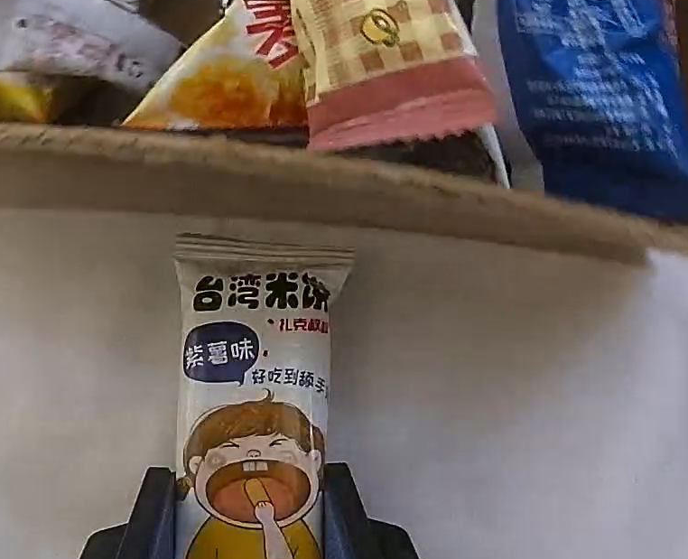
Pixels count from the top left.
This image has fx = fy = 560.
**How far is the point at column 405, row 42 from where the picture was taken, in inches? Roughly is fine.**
4 in.

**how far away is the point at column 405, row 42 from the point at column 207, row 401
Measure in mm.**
81 mm.

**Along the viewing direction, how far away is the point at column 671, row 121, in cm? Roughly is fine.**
10 cm.

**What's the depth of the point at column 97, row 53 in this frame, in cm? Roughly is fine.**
11 cm.

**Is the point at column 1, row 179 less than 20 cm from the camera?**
Yes.

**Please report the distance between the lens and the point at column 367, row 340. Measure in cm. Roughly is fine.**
14 cm.

